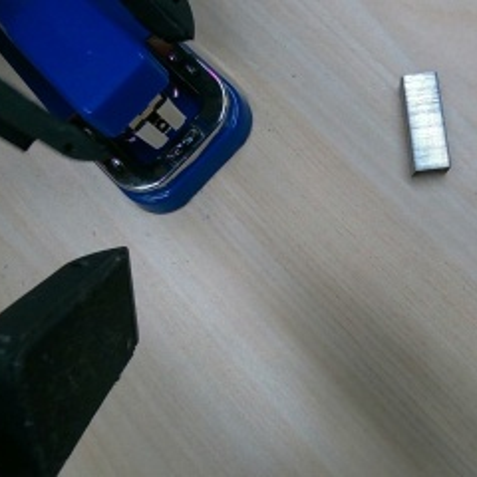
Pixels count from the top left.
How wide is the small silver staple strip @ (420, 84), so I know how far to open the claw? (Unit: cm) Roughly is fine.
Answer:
About 1 cm.
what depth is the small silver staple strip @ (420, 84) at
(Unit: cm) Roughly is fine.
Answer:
About 15 cm.
